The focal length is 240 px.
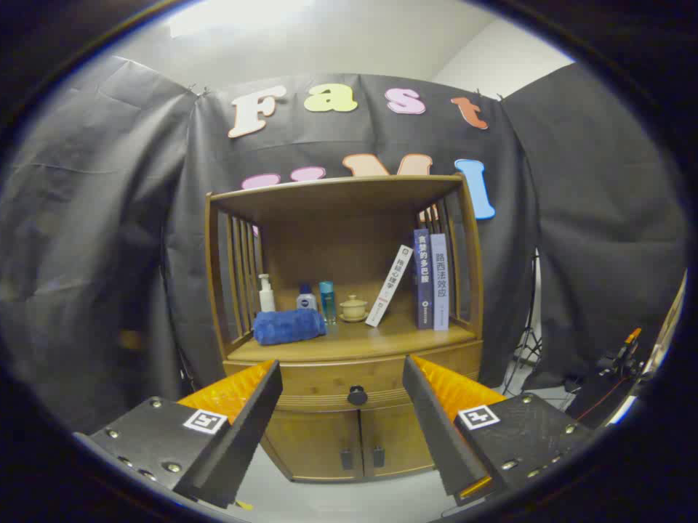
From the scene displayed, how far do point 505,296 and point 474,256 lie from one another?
653 mm

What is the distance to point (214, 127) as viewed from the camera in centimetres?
78.3

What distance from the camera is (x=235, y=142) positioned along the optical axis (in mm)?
806

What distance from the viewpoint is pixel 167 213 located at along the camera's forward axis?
0.70 meters

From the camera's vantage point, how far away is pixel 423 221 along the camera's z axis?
0.80 metres

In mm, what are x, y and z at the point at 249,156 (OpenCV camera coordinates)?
(-395, -488, 809)

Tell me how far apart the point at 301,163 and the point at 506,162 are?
992mm

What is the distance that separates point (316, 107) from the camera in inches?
33.16

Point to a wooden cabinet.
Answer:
(347, 342)

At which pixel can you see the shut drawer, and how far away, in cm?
[352, 378], 41.8 cm

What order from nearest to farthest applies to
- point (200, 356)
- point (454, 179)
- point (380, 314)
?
point (454, 179), point (380, 314), point (200, 356)

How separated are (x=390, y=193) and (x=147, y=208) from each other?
0.80 m

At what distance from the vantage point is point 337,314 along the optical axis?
2.519ft

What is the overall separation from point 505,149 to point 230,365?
151.0cm

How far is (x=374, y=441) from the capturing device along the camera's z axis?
42.0 centimetres

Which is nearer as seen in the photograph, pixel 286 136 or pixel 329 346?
pixel 329 346

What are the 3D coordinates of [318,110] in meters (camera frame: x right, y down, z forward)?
(-0.129, -0.771, 0.842)

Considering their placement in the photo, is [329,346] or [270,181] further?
[270,181]

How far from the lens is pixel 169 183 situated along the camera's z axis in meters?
0.68
